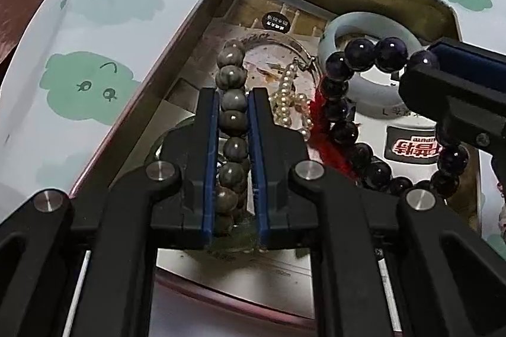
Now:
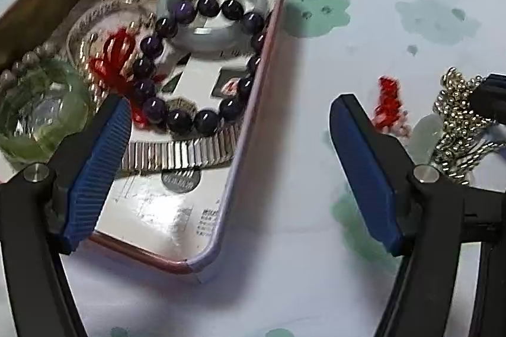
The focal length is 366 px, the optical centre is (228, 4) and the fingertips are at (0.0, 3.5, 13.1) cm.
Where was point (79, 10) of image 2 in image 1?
[214, 34]
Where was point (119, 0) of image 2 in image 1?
[263, 29]
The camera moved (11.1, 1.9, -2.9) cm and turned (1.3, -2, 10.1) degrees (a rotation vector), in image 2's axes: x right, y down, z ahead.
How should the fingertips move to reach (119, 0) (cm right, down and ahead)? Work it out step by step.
Same point in image 1: (263, 29)
Lens distortion: small
With the camera's turn undone = (263, 29) rotated by (-1.3, 2, -10.1) degrees = (281, 30)
Disparity in x = 281 - 119 = 162 px
Pixels from centre = 281 - 228 = 53 px
Depth = (focal length × move right - pixels from centre × move ahead) / disparity = (366 × 11.1 - 53 × (-2.9)) / 162 = (4062.6 - (-153.7)) / 162 = 4216.3 / 162 = 26.0 cm
Right of the camera ≈ -8.0 cm
Down from the camera ≈ -0.3 cm
From the fingertips = (right, down, depth) - fingertips = (-8.0, -0.3, 26.0) - (0.0, 3.5, 13.1) = (-8.0, -3.8, 12.9) cm
Between the fingers? no
